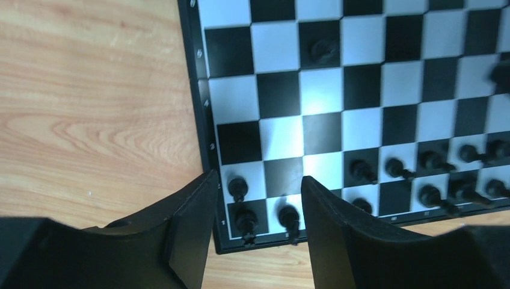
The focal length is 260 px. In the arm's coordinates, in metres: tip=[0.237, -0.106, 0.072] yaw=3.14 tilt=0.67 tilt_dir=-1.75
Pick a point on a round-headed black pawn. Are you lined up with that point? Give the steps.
Round-headed black pawn: pixel (238, 186)
Spot straight below the gripper: (250, 158)
Offset right in the image ≈ -0.010 m
Offset up in the image ≈ -0.021 m
Image right, in the arm's axes = (cos(yaw), sin(yaw)) = (cos(3.14), sin(3.14)) = (-1.000, 0.002)
Image up, in the arm's axes = (-sin(yaw), cos(yaw)) = (-0.002, -1.000)
Move = offset right × image right + offset up × image up = -0.010 × (-1.000, 0.002) + (-0.021) × (-0.002, -1.000) = (0.010, 0.021) m
Goal = tip + move = (0.237, -0.106) + (0.010, 0.021) = (0.247, -0.085) m
Length of the move = √(0.010² + 0.021²) = 0.023 m
Lined up (within 0.02 m)? 0.023 ≥ 0.02, so no
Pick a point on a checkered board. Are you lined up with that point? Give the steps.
Checkered board: pixel (298, 115)
Spot straight below the gripper: (250, 158)
Offset right in the image ≈ 0.035 m
Offset up in the image ≈ 0.032 m
Image right, in the arm's axes = (cos(yaw), sin(yaw)) = (cos(3.14), sin(3.14)) = (-1.000, 0.002)
Image up, in the arm's axes = (-sin(yaw), cos(yaw)) = (-0.002, -1.000)
Move = offset right × image right + offset up × image up = 0.035 × (-1.000, 0.002) + 0.032 × (-0.002, -1.000) = (-0.035, -0.032) m
Goal = tip + move = (0.237, -0.106) + (-0.035, -0.032) = (0.202, -0.138) m
Length of the move = √((-0.035)² + (-0.032)²) = 0.047 m
Lined up (within 0.02 m)? 0.047 ≥ 0.02, so no
